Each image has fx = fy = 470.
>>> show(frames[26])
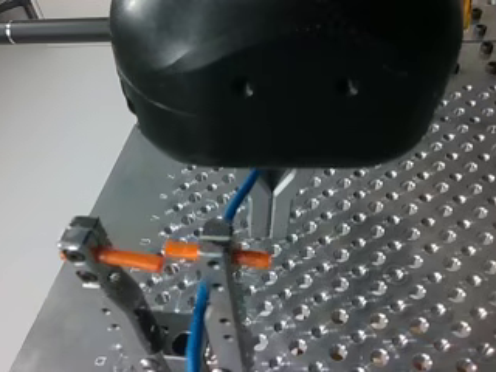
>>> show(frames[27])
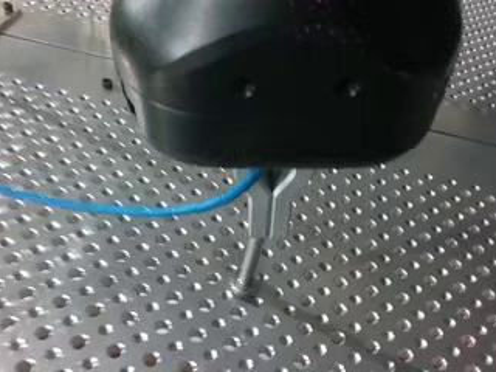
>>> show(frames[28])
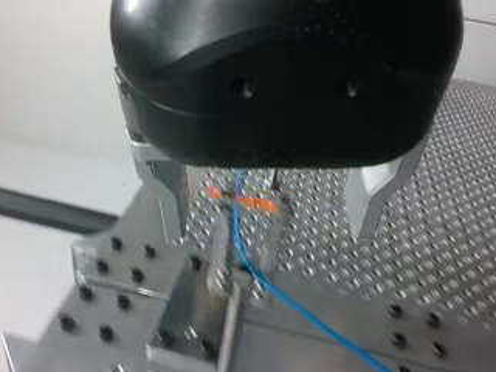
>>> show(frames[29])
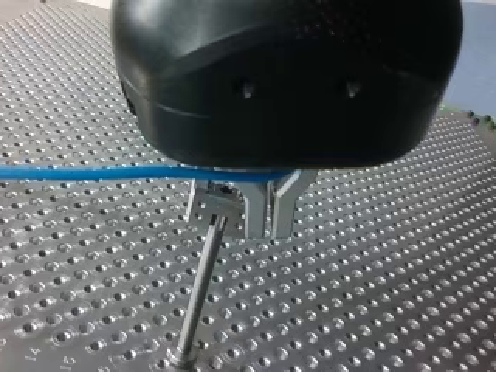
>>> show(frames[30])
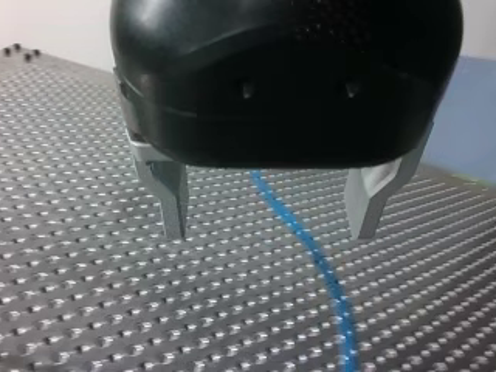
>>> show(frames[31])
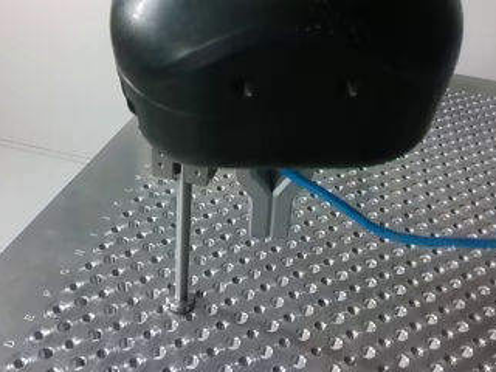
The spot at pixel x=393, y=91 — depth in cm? 8.3cm
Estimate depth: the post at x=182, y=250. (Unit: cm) 27.4cm
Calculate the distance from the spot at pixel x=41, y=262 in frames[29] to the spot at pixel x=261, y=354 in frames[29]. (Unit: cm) 15.9cm
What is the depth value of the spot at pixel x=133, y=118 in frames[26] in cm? 157.4cm
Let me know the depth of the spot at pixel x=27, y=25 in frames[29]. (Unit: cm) 65.7cm
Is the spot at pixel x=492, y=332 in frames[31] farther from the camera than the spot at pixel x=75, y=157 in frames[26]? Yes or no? no
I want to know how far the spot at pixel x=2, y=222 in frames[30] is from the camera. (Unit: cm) 36.4cm
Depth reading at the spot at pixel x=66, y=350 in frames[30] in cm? 28.1cm
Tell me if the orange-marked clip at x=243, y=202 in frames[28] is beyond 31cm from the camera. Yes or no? yes
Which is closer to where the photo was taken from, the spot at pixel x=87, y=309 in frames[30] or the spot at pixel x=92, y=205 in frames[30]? the spot at pixel x=87, y=309 in frames[30]
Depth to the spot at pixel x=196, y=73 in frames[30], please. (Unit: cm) 7.9cm
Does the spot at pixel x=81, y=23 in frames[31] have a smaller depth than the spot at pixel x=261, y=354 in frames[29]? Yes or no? no
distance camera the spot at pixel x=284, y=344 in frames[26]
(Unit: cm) 24.6cm
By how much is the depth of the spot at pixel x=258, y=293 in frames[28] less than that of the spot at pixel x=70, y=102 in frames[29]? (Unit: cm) 11.9cm
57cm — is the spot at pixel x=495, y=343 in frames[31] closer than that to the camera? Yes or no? yes
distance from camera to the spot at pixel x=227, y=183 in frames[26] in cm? 33.4cm
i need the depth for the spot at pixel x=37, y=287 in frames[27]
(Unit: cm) 27.0cm
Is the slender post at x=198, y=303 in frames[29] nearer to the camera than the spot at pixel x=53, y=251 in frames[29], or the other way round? the slender post at x=198, y=303 in frames[29]
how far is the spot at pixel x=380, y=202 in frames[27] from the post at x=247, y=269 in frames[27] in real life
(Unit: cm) 14.3cm
